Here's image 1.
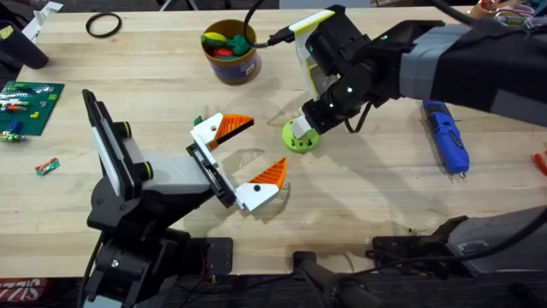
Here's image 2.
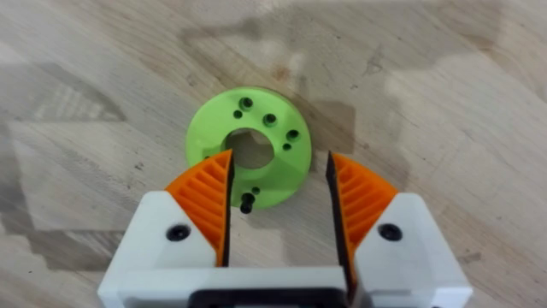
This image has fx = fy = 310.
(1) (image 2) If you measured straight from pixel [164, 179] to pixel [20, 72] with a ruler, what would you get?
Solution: 12.5 cm.
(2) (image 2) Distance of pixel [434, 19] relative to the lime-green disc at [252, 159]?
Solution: 15.1 cm.
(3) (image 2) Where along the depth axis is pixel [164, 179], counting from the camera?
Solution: 24.2 cm.
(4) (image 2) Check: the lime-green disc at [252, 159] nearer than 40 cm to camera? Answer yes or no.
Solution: Yes.
